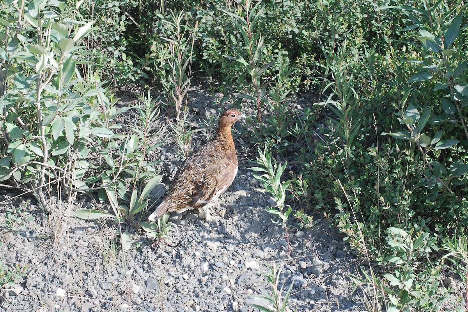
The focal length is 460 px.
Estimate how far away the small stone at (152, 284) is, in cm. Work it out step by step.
Endpoints: (144, 283), (157, 283)
Physical span ≈ 11.1 cm
Apparent span = 157 - 144 = 13 px
Distance from the camera = focal length · physical span / apparent span = 460 · 11.1 / 13 = 392.8 cm
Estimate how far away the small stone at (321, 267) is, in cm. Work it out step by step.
Endpoints: (312, 266), (329, 266)
Physical span ≈ 15.1 cm
Apparent span = 329 - 312 = 17 px
Distance from the camera = focal length · physical span / apparent span = 460 · 15.1 / 17 = 408.6 cm
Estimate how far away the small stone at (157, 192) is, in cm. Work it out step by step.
Endpoints: (150, 198), (165, 185)
Physical span ≈ 20.5 cm
Apparent span = √((165 - 150)² + (198 - 185)²) = 20 px
Distance from the camera = focal length · physical span / apparent span = 460 · 20.5 / 20 = 471.5 cm
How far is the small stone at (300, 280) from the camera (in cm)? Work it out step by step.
Endpoints: (294, 274), (300, 286)
Physical span ≈ 11.3 cm
Apparent span = √((300 - 294)² + (286 - 274)²) = 13 px
Distance from the camera = focal length · physical span / apparent span = 460 · 11.3 / 13 = 399.8 cm
